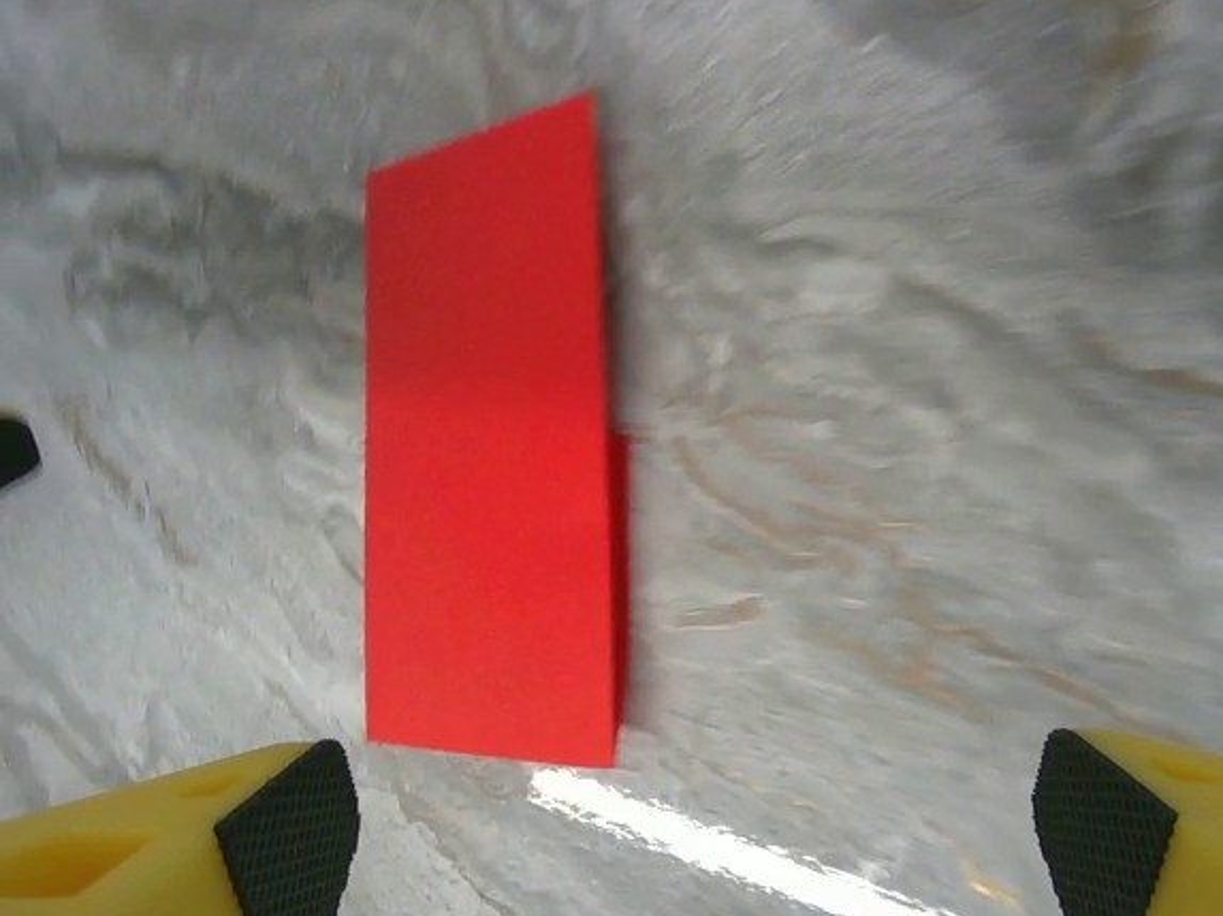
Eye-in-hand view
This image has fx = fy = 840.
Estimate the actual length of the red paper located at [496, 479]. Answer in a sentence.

The object referred to as the red paper located at [496, 479] is roughly 0.189m long.

